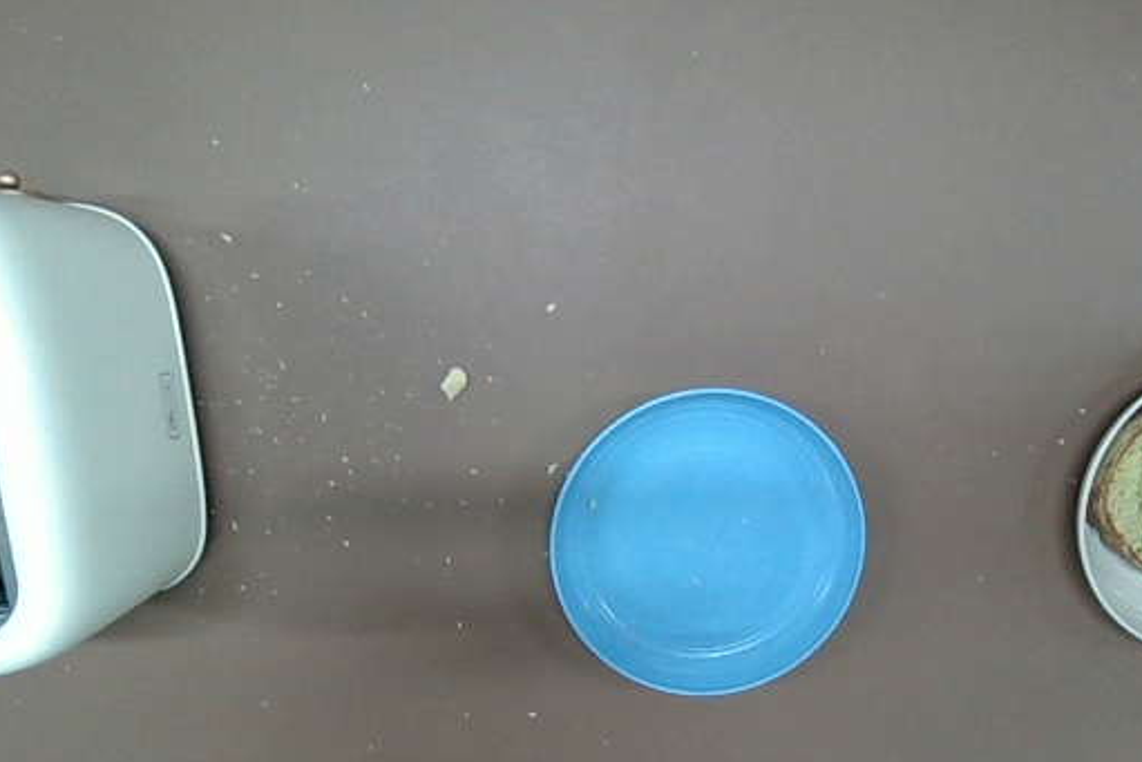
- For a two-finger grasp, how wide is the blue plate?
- The blue plate: about 19.8 cm.
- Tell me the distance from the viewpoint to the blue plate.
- I'd say 55.9 cm.
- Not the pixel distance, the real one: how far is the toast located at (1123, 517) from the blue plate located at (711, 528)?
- Around 26.7 cm, point to point.
